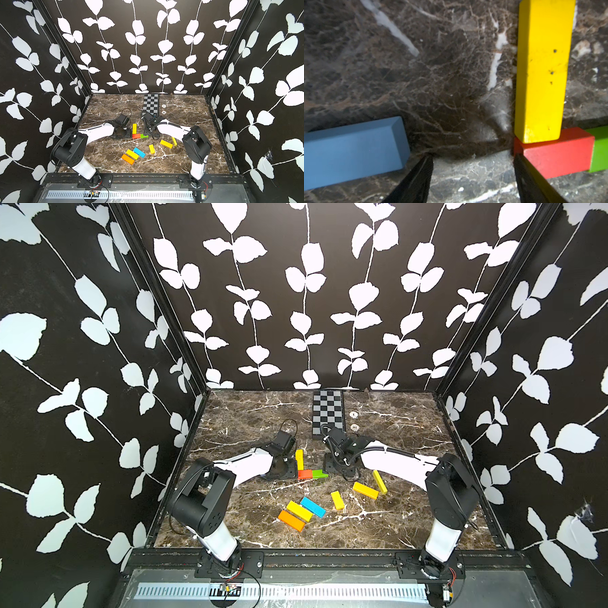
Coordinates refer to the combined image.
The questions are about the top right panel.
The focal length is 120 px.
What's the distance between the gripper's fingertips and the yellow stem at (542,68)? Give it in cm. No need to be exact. 8 centimeters
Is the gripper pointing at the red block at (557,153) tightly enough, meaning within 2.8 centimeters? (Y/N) N
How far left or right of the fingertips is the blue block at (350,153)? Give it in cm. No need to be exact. 7 centimeters to the left
